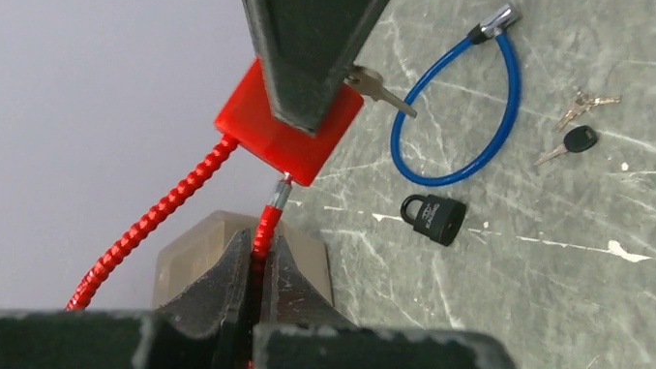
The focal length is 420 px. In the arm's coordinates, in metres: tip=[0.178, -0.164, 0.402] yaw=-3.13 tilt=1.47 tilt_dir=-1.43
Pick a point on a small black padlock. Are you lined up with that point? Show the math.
Small black padlock: at (437, 220)
Where the gripper would land if lowered vertically: (612, 357)
Error right in the picture ≈ -0.120 m
Error up in the picture ≈ 0.168 m
Picture right, in the arm's axes = (cos(yaw), sin(yaw)) = (cos(-3.13), sin(-3.13)) = (-1.000, -0.012)
Picture up, in the arm's axes = (-sin(yaw), cos(yaw)) = (0.012, -1.000)
Move = error right × picture right + error up × picture up = -0.120 × (-1.000, -0.012) + 0.168 × (0.012, -1.000) = (0.122, -0.167) m
Goal = tip + move = (0.178, -0.164) + (0.122, -0.167) = (0.300, -0.331) m
Distance to move = √(0.122² + (-0.167)²) = 0.207 m
Lined up (within 0.02 m)? 0.207 ≥ 0.02, so no
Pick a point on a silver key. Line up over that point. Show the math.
Silver key: at (363, 79)
Where the gripper would land if lowered vertically: (612, 357)
Error right in the picture ≈ 0.053 m (as if seen from straight overhead; perspective puts the point's pixel left of the landing spot)
Error up in the picture ≈ 0.036 m
Picture right, in the arm's axes = (cos(yaw), sin(yaw)) = (cos(-3.13), sin(-3.13)) = (-1.000, -0.012)
Picture up, in the arm's axes = (-sin(yaw), cos(yaw)) = (0.012, -1.000)
Move = error right × picture right + error up × picture up = 0.053 × (-1.000, -0.012) + 0.036 × (0.012, -1.000) = (-0.053, -0.037) m
Goal = tip + move = (0.178, -0.164) + (-0.053, -0.037) = (0.125, -0.201) m
Distance to move = √((-0.053)² + (-0.037)²) = 0.065 m
Lined up to begin with (within 0.02 m)? 0.065 ≥ 0.02, so no
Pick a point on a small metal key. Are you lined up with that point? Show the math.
Small metal key: at (580, 138)
Where the gripper would land if lowered vertically: (612, 357)
Error right in the picture ≈ 0.043 m (as if seen from straight overhead; perspective puts the point's pixel left of the landing spot)
Error up in the picture ≈ 0.211 m
Picture right, in the arm's axes = (cos(yaw), sin(yaw)) = (cos(-3.13), sin(-3.13)) = (-1.000, -0.012)
Picture up, in the arm's axes = (-sin(yaw), cos(yaw)) = (0.012, -1.000)
Move = error right × picture right + error up × picture up = 0.043 × (-1.000, -0.012) + 0.211 × (0.012, -1.000) = (-0.040, -0.212) m
Goal = tip + move = (0.178, -0.164) + (-0.040, -0.212) = (0.138, -0.376) m
Distance to move = √((-0.040)² + (-0.212)²) = 0.216 m
Lined up (within 0.02 m)? 0.216 ≥ 0.02, so no
